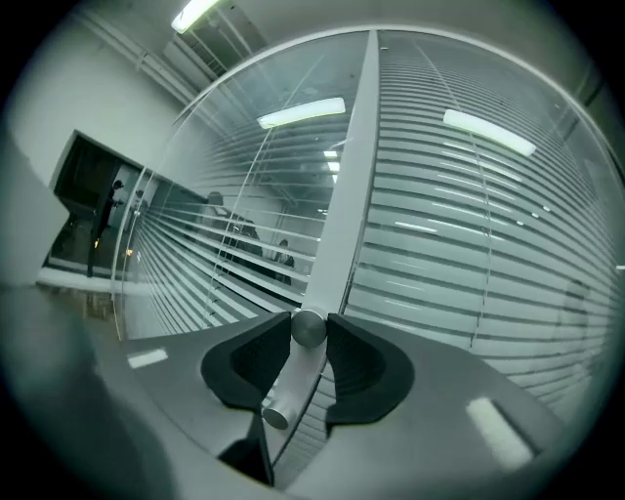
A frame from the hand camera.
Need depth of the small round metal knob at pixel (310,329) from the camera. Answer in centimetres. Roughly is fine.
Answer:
Roughly 11 cm.
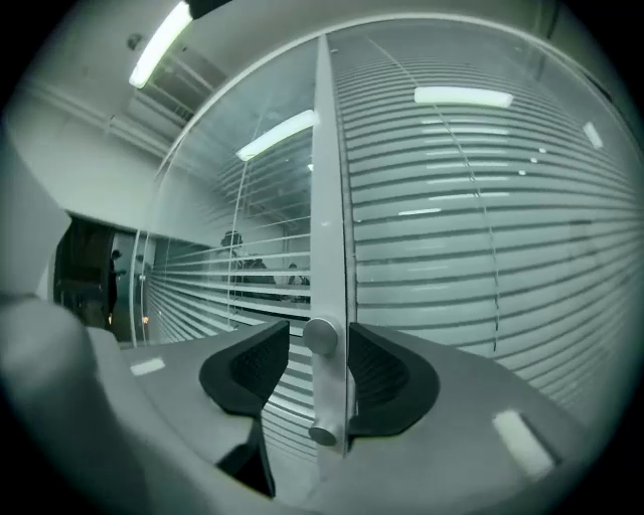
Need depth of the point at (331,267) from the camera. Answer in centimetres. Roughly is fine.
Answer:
Roughly 14 cm.
